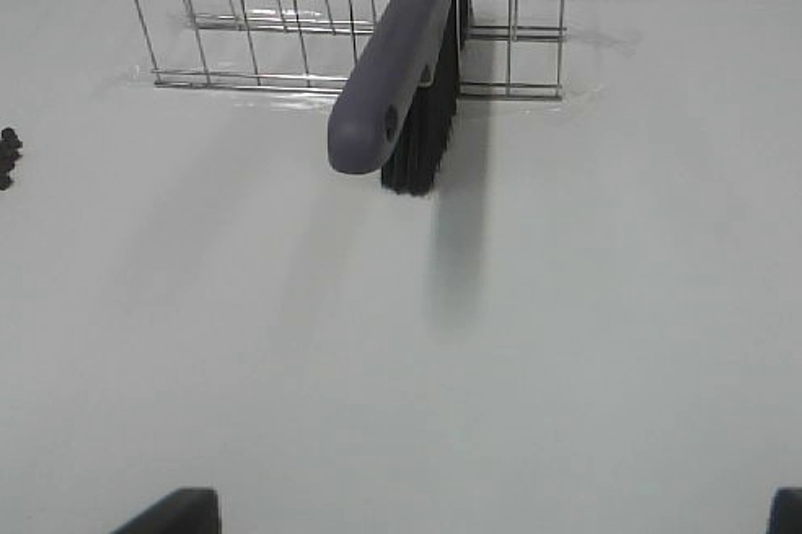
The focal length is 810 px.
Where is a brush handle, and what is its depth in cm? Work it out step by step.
Location: (400, 56)
Edge pixels: (362, 54), (420, 85)
Apparent span = sqrt((420 - 362)^2 + (85 - 54)^2) = 66 px
Physical span ≈ 3.3 cm
Depth = focal length * physical span / apparent span = 810 * 3.3 / 66 = 40.5 cm
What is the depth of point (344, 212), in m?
0.510
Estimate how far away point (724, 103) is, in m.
0.592
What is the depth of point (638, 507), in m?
0.378
